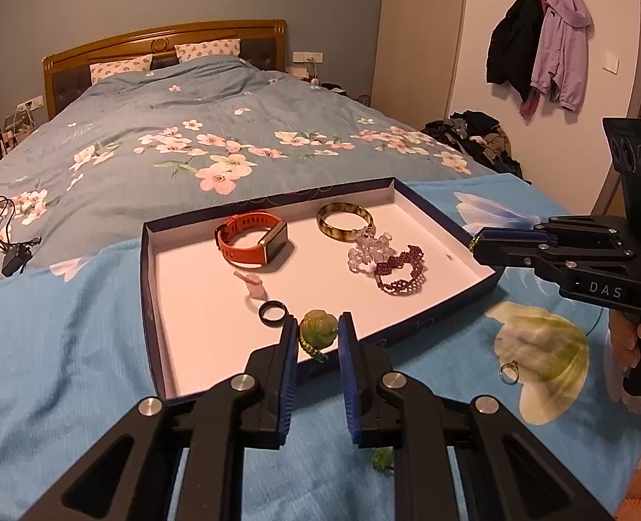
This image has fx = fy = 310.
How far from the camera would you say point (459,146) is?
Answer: It's about 148.3cm away.
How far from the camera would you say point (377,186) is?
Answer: It's about 36.6cm away.
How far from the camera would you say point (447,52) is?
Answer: It's about 158.6cm away.
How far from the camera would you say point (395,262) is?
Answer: It's about 28.9cm away.
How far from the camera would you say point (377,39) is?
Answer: It's about 210.8cm away.
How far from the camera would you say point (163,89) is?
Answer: It's about 127.4cm away.
